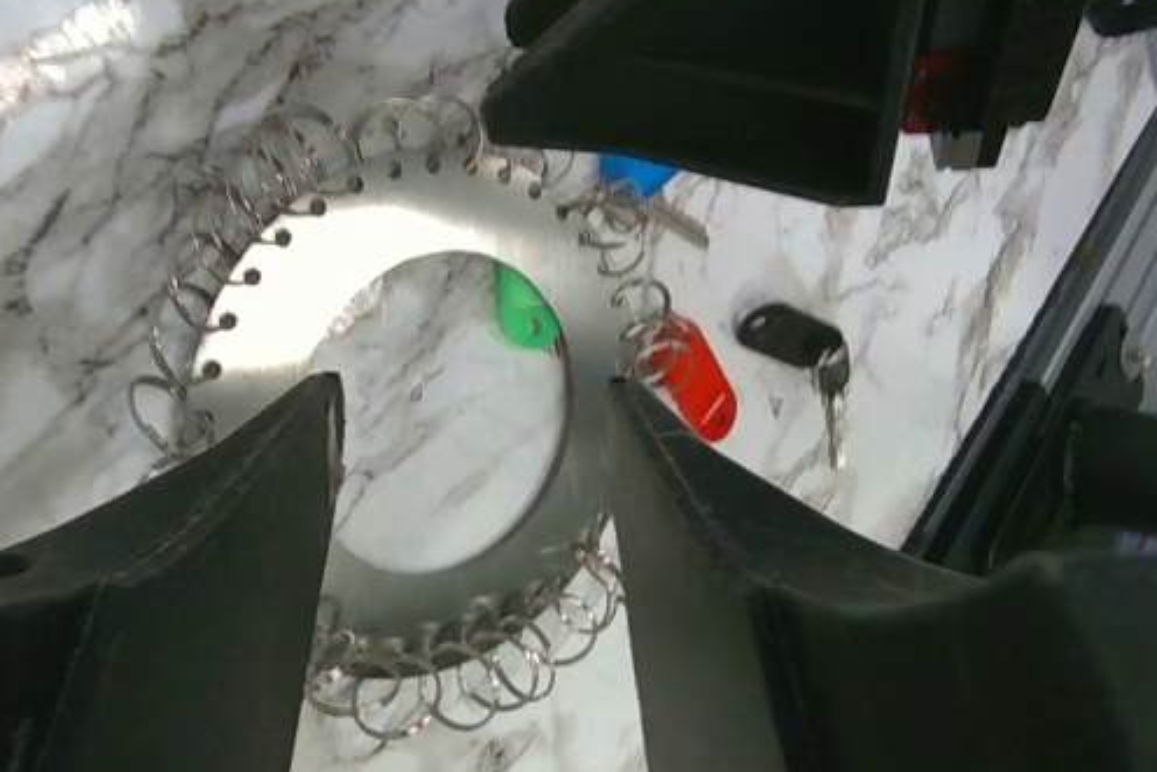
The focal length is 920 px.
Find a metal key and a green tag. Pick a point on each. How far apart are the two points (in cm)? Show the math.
Metal key: at (833, 374), depth ≈ 35.5 cm
Green tag: at (528, 318), depth ≈ 25.9 cm
Gap across the image ≈ 12.4 cm
Depth gap = 35.5 - 25.9 = 9.6 cm
Straight-line distance = sqrt(gap across the image^2 + depth gap^2) = sqrt(12.4^2 + 9.6^2) = 15.7 cm
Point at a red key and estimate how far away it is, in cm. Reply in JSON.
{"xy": [698, 386], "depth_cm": 30.4}
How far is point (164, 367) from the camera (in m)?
0.20
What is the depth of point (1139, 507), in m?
0.44
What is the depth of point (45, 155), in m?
0.19
